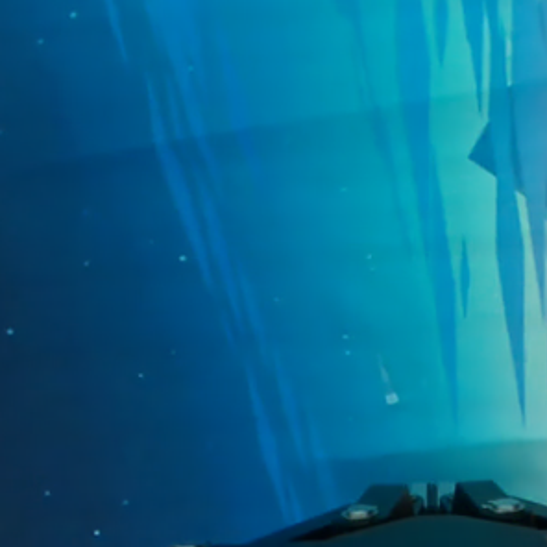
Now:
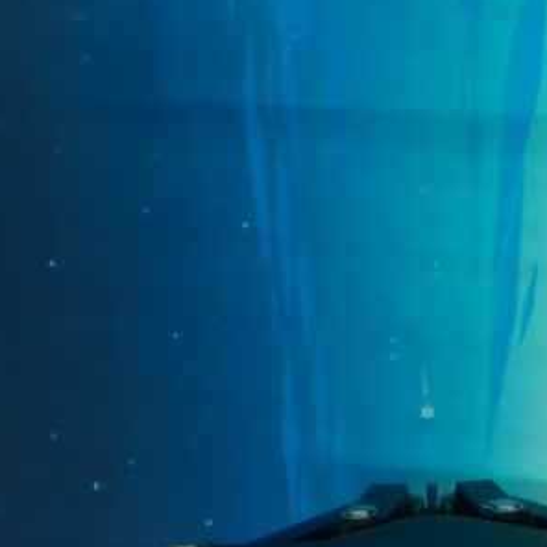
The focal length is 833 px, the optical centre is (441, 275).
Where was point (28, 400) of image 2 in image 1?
[14, 464]
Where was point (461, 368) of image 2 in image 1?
[413, 350]
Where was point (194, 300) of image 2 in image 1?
[150, 338]
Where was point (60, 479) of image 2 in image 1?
[60, 532]
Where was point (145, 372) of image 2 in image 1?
[117, 415]
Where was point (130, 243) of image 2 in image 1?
[77, 297]
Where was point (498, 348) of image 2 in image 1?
[443, 324]
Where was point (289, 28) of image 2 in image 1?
[183, 64]
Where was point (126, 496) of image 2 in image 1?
[125, 535]
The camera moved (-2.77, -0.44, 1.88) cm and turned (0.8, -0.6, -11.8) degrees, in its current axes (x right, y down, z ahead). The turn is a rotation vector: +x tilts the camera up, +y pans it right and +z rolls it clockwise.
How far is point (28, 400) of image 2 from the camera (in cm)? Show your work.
Same point in image 1: (14, 464)
Lens distortion: small
With the camera's turn undone = (14, 464) rotated by (-0.8, 0.6, 11.8) degrees = (-7, 385)
Parallax in x = -7 − 28 = -35 px
Pixels from centre = -7 − 441 = -448 px
Depth = (focal length × move right − pixels from centre × move ahead) / parallax = (833 × (-2.77) − (-448) × 1.88) / (-35) = (-2307.41 − (-842.24)) / (-35) = -1465.17 / (-35) = 41.9 cm
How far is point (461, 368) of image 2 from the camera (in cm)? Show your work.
Same point in image 1: (413, 350)
Lens distortion: small
With the camera's turn undone = (413, 350) rotated by (-0.8, 0.6, 11.8) degrees = (406, 355)
Parallax in x = 406 − 461 = -55 px
Pixels from centre = 406 − 441 = -35 px
Depth = (focal length × move right − pixels from centre × move ahead) / parallax = (833 × (-2.77) − (-35) × 1.88) / (-55) = (-2307.41 − (-65.8)) / (-55) = -2241.61 / (-55) = 40.8 cm
